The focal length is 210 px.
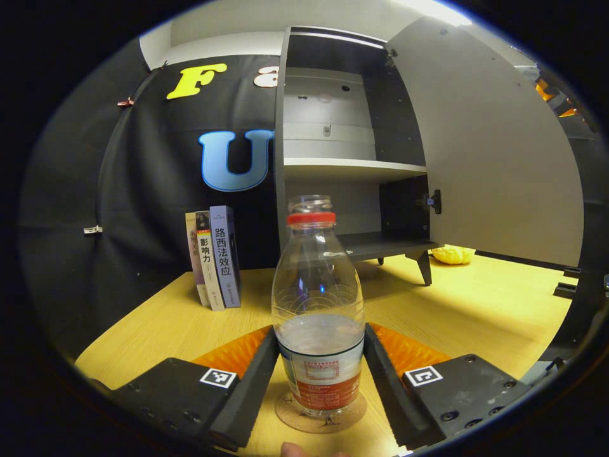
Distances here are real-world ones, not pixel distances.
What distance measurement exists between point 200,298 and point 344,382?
0.44 m

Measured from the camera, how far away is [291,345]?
4.04 inches

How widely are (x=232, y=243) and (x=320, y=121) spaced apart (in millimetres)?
566

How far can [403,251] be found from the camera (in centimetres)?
40.1

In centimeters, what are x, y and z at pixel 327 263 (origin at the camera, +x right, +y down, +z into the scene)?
(1.2, 2.2, 10.9)

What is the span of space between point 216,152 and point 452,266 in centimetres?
104.7

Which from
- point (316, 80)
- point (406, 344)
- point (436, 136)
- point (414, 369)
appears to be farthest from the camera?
point (316, 80)

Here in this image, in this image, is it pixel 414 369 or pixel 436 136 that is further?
pixel 436 136

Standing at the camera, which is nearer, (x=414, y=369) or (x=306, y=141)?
(x=414, y=369)

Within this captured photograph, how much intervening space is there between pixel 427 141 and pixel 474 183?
188 millimetres

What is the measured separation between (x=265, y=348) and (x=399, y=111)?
713 millimetres

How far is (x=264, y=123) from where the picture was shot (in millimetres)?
779

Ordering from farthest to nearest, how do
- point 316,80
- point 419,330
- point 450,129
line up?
1. point 316,80
2. point 450,129
3. point 419,330

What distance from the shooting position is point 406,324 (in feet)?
1.01

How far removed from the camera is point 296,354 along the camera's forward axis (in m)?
0.10

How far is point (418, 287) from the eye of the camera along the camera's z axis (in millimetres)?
464

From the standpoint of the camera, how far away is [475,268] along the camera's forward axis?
50.8 centimetres

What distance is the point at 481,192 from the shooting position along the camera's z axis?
27.2cm

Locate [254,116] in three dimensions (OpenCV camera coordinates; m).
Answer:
(-0.236, -0.571, 0.766)

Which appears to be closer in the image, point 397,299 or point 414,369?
point 414,369

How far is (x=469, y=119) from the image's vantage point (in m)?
0.25

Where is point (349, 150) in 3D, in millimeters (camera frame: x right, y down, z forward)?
(162, -326, 678)
